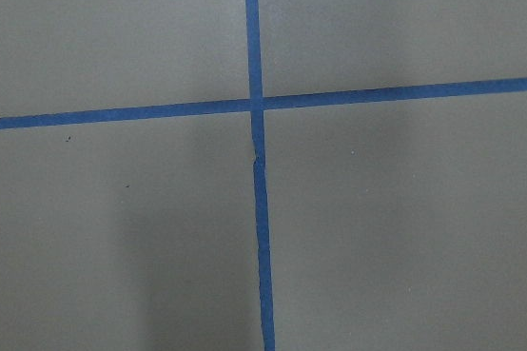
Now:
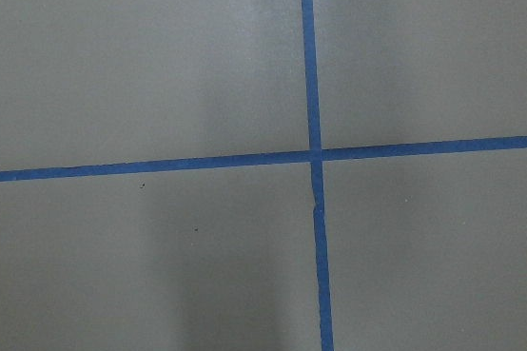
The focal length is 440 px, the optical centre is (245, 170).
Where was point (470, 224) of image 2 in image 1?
[420, 177]
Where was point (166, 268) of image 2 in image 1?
[95, 228]
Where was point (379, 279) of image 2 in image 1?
[322, 237]
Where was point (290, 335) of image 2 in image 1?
[228, 298]
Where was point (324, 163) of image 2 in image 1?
[266, 112]
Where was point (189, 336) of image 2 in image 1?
[120, 300]
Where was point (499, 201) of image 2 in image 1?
[453, 152]
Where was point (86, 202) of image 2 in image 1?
[7, 157]
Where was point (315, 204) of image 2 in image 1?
[255, 157]
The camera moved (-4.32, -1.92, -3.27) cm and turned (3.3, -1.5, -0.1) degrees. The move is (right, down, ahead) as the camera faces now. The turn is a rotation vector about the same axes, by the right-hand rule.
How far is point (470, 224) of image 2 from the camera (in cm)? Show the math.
Match in image 1: (420, 177)
Lens distortion: small
Corrected for the turn = (420, 177) rotated by (-3.3, 1.5, 0.1) degrees = (434, 203)
Disparity in x = 434 - 470 = -36 px
Pixels from centre = 434 - 245 = 189 px
Depth = (focal length * move right - pixels from centre * move ahead) / disparity = (440 * (-4.32) - 189 * (-3.27)) / (-36) = (-1900.8 - (-618.03)) / (-36) = -1282.77 / (-36) = 35.6 cm
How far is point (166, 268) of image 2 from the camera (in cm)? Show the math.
Match in image 1: (95, 228)
Lens distortion: small
Corrected for the turn = (95, 228) rotated by (-3.3, 1.5, 0.1) degrees = (106, 253)
Disparity in x = 106 - 166 = -60 px
Pixels from centre = 106 - 245 = -139 px
Depth = (focal length * move right - pixels from centre * move ahead) / disparity = (440 * (-4.32) - (-139) * (-3.27)) / (-60) = (-1900.8 - 454.53) / (-60) = -2355.33 / (-60) = 39.3 cm
